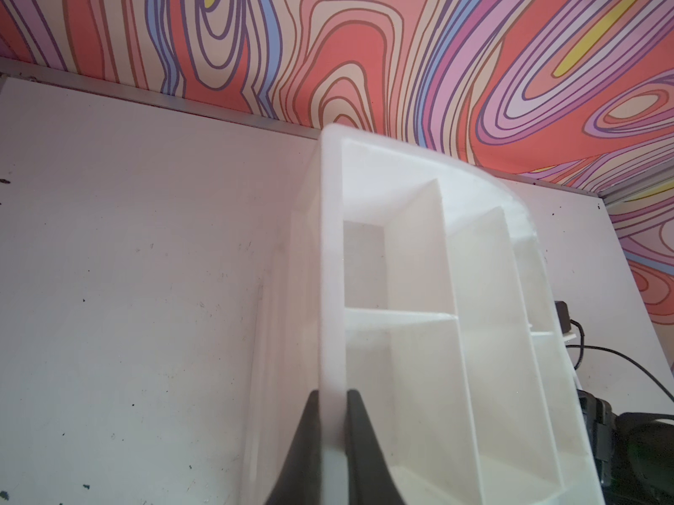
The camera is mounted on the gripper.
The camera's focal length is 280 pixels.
I'm wondering how far the spot at (113,339) is from the spot at (560,349). (in metres) 0.376 meters.
Let me check the distance from the spot at (482,176) to the spot at (115,132). (in metres) 0.409 meters.
Compute the depth of the spot at (560,349) in camera coordinates. (in metres) 0.181 meters.
Identify whichever of the spot at (482,176) and the spot at (220,285) lies farther from the camera. The spot at (220,285).
Camera-to-spot at (113,339) range in metres? 0.278 meters.
If I'm looking through this camera, how far away is the spot at (115,132) in metres? 0.340 meters.
Does the gap between the lens and the spot at (197,321) exceed 0.6 meters? No.
